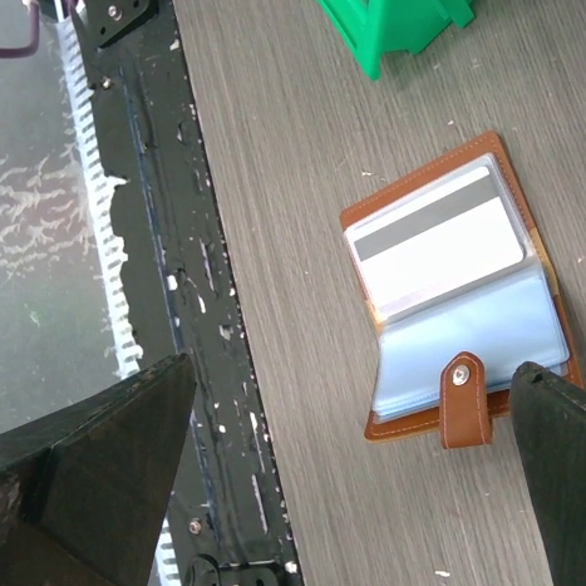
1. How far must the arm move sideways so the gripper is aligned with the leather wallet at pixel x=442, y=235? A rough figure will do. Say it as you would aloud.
five centimetres to the right
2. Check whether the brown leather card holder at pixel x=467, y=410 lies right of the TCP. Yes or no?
yes
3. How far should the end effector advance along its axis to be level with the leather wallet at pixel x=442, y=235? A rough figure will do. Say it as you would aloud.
thirteen centimetres
